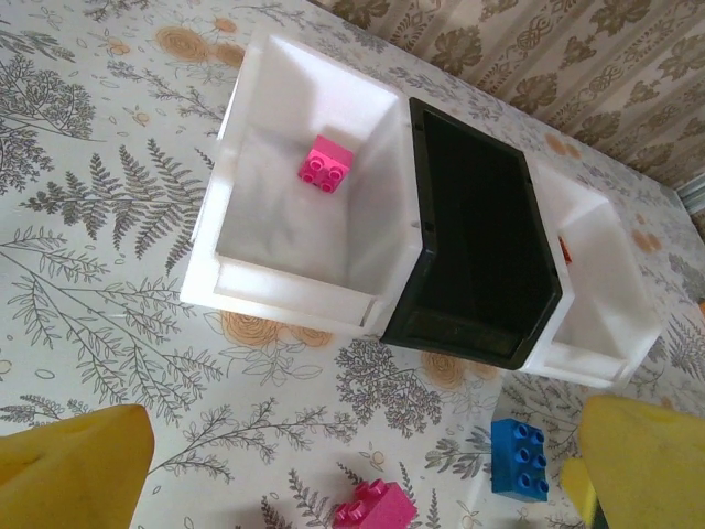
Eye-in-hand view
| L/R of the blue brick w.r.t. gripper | Right |
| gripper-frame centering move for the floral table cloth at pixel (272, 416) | Left by 0.05 metres / down by 0.11 metres |
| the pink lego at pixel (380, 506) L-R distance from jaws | Right by 0.01 metres |
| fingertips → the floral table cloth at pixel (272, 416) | 0.17 metres |
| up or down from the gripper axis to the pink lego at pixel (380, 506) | Down |
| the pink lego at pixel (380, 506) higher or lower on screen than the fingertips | Lower |
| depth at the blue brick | 0.30 metres |
